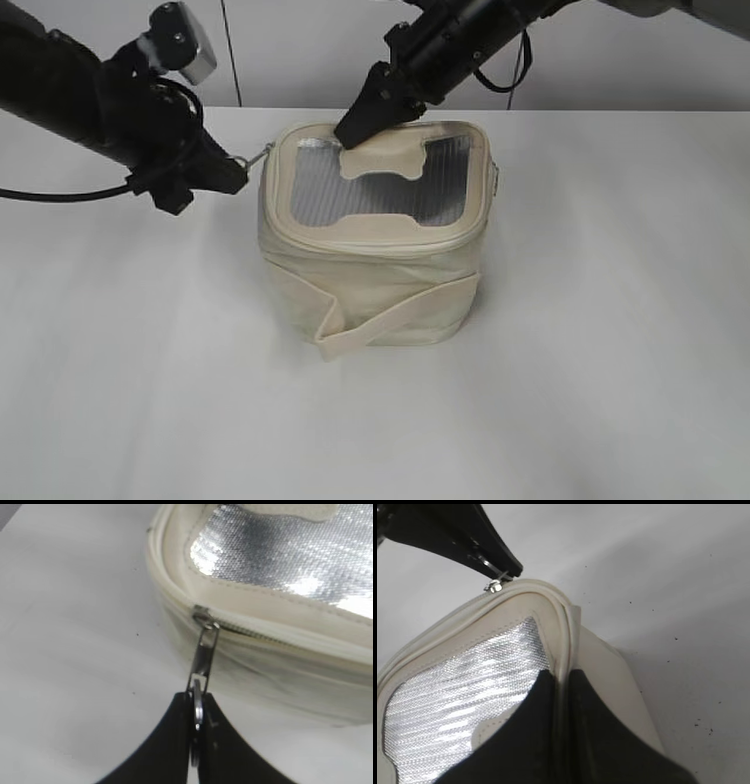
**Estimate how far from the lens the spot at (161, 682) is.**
269 mm

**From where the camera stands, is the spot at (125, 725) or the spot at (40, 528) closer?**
the spot at (125, 725)

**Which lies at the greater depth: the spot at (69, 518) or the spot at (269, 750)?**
the spot at (69, 518)

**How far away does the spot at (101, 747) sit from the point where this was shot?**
257 mm

